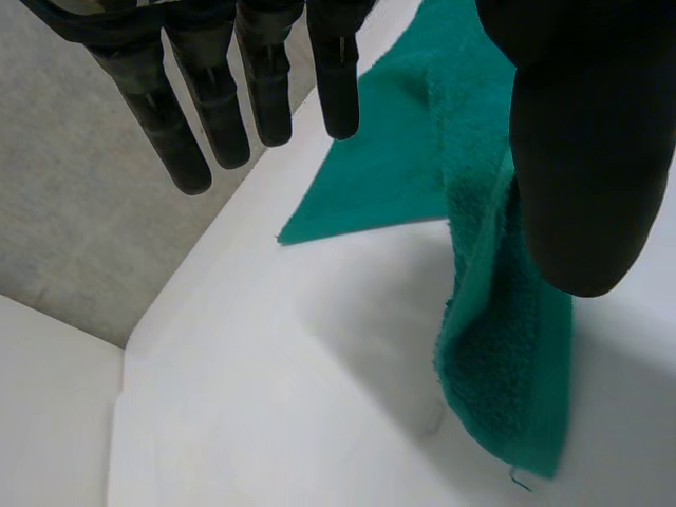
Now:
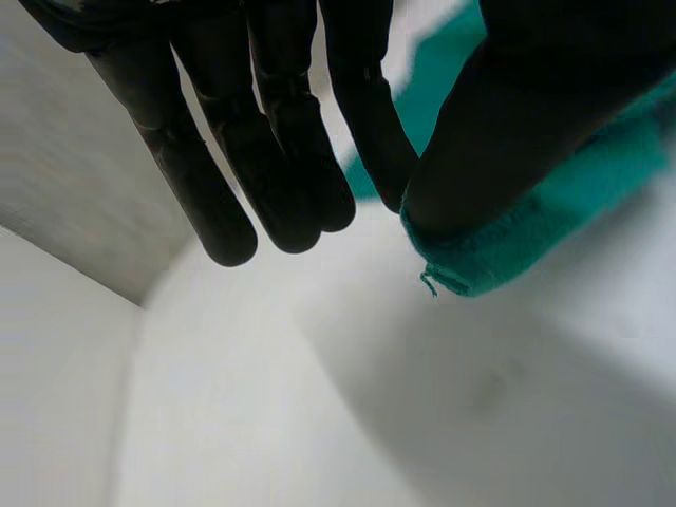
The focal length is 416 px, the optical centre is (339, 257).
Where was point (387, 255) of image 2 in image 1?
[346, 288]
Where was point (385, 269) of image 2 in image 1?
[345, 303]
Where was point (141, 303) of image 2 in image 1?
[123, 345]
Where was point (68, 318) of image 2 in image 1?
[47, 369]
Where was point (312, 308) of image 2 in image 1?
[281, 345]
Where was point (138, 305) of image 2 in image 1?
[121, 347]
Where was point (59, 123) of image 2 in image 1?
[26, 175]
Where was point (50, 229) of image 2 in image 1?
[24, 280]
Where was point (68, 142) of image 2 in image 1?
[36, 193]
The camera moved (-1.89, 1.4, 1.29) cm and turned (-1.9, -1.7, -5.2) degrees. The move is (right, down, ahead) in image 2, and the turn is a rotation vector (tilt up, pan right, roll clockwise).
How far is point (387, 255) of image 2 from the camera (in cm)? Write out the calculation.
In image 1: (346, 288)
Lens distortion: small
Corrected for the turn = (346, 288) rotated by (1.9, 1.7, 5.2) degrees = (356, 275)
Disparity in x = 356 - 387 = -31 px
Pixels from centre = 356 - 339 = 17 px
Depth = (focal length · move right - pixels from centre · move ahead) / disparity = (416 · (-1.89) - 17 · 1.29) / (-31) = (-786.24 - 21.93) / (-31) = -808.17 / (-31) = 26.1 cm
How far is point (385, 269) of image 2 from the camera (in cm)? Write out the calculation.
In image 1: (345, 303)
Lens distortion: small
Corrected for the turn = (345, 303) rotated by (1.9, 1.7, 5.2) degrees = (354, 290)
Disparity in x = 354 - 385 = -31 px
Pixels from centre = 354 - 339 = 15 px
Depth = (focal length · move right - pixels from centre · move ahead) / disparity = (416 · (-1.89) - 15 · 1.29) / (-31) = (-786.24 - 19.35) / (-31) = -805.59 / (-31) = 26.0 cm
